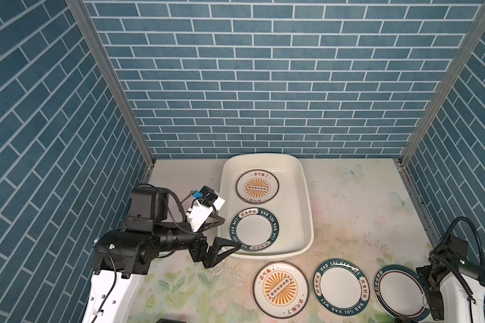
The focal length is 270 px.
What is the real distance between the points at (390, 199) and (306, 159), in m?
0.409
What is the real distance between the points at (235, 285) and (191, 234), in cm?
40.3
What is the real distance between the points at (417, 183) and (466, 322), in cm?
84.1
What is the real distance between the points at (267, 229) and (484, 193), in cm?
70.0
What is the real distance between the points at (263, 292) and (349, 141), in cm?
74.3
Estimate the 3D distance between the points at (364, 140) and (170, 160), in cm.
90.4
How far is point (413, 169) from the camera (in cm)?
121.9
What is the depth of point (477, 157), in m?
0.846
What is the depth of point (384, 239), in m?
0.989
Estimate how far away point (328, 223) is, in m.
1.023
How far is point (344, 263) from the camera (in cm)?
90.7
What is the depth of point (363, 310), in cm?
81.4
